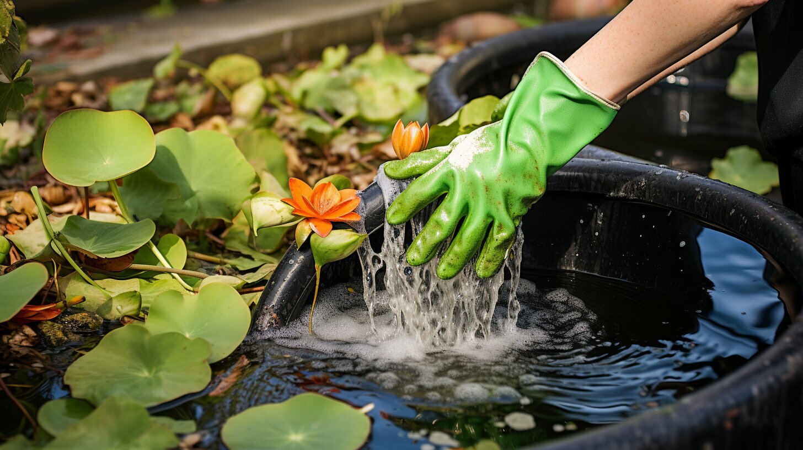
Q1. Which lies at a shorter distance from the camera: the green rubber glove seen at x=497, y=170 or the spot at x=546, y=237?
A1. the green rubber glove seen at x=497, y=170

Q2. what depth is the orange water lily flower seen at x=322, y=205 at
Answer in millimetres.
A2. around 1048 mm

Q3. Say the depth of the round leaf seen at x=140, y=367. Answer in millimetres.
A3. around 973 mm

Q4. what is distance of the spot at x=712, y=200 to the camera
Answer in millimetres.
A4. around 1063 mm

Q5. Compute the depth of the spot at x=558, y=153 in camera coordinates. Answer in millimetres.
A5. around 1054 mm

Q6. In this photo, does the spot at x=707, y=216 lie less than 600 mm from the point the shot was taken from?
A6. no

